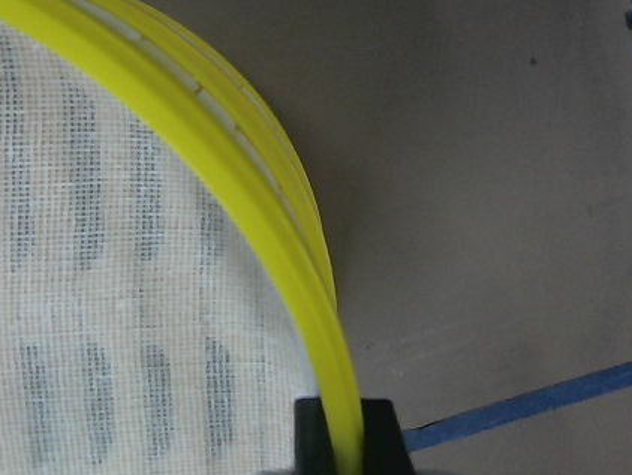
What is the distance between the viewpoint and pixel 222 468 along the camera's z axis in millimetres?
186

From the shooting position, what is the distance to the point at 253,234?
4.96 inches

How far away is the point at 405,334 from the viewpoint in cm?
26.8

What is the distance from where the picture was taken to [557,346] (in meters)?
0.272

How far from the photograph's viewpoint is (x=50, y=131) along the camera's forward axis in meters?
0.166

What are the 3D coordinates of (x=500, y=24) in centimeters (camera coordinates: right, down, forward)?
(6.4, -7.4, 24.0)

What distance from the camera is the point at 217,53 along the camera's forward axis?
9.31 inches

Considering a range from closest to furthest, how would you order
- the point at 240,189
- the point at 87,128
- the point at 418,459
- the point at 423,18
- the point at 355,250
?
1. the point at 240,189
2. the point at 87,128
3. the point at 423,18
4. the point at 355,250
5. the point at 418,459

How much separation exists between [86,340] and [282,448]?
0.058 metres

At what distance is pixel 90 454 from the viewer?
0.188 m

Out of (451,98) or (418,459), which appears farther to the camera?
(418,459)

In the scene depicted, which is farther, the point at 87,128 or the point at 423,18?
the point at 423,18

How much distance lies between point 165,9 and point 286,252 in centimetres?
14.1

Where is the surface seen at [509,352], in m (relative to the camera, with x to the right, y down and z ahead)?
(0.074, 0.044, 0.272)

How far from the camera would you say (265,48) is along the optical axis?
0.781ft

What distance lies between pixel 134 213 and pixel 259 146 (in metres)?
0.044

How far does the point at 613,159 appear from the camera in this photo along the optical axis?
254mm

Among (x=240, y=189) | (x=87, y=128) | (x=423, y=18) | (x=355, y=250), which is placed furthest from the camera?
(x=355, y=250)

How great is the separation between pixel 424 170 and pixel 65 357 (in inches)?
5.40

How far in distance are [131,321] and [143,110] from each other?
0.078 metres

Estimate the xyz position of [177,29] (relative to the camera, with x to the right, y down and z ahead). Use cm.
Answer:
(-4.6, -6.9, 22.7)

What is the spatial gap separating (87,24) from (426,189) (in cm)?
16.0

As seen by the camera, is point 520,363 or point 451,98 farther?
point 520,363
